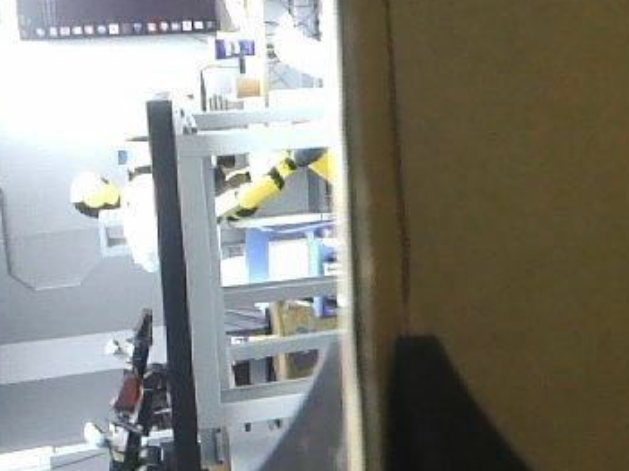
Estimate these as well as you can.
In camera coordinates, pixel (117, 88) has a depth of 450.2cm.
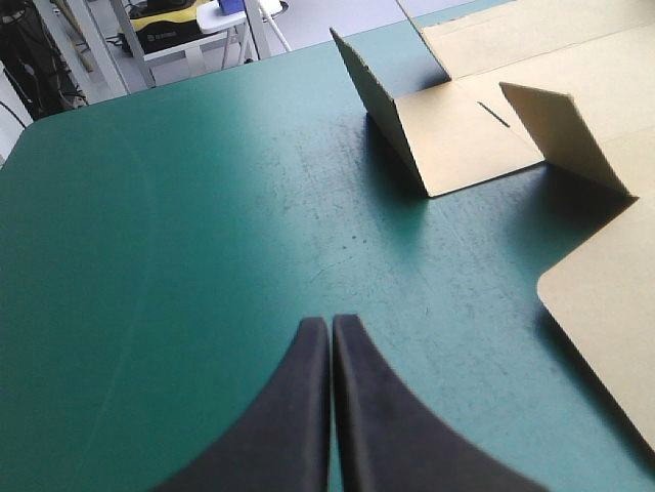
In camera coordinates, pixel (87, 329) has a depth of 38.2cm.
